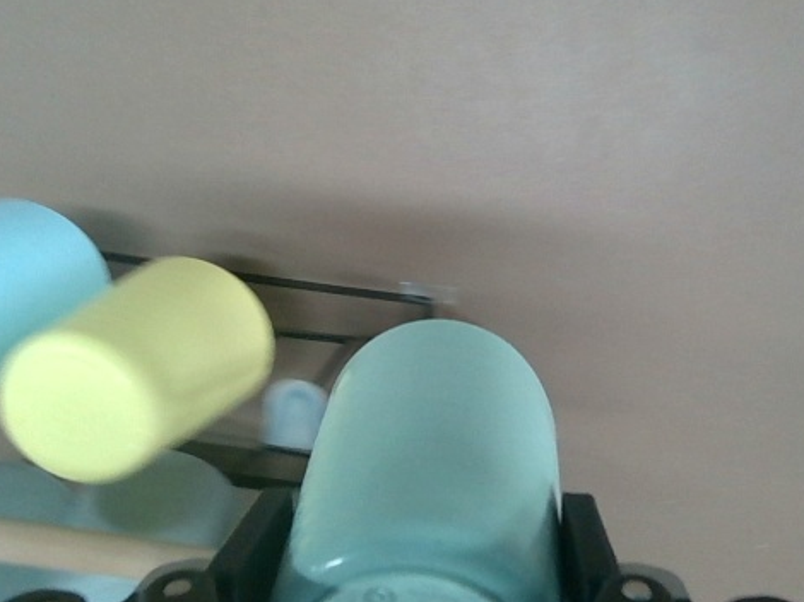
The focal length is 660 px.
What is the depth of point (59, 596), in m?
0.109
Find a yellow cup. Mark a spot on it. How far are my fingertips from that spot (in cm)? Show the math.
Where the fingertips would meet: at (431, 524), depth ≈ 16.4 cm
Yellow cup: at (130, 375), depth ≈ 22.2 cm
Forward = object depth − fingertip depth = 22.2 − 16.4 = 5.8 cm
Right of the fingertips ≈ -10.5 cm
Down from the fingertips ≈ -2.9 cm
Total distance = √(forward² + right² + down²) = √(5.8² + (-10.5)² + (-2.9)²) = 12.3 cm
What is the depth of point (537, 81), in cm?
35.7
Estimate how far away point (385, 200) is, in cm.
37.1
